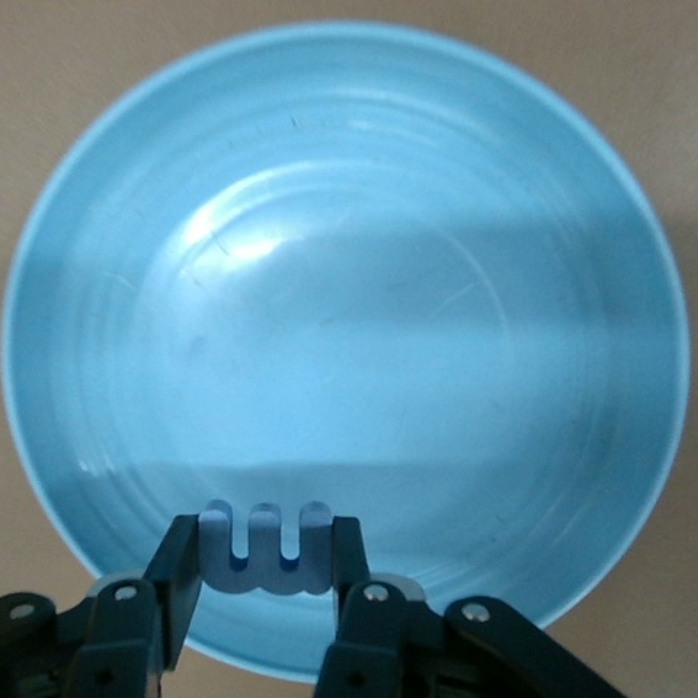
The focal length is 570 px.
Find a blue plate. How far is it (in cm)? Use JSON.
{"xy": [122, 218], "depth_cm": 17.6}
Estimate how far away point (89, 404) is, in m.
0.19
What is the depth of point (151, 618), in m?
0.11
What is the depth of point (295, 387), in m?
0.19
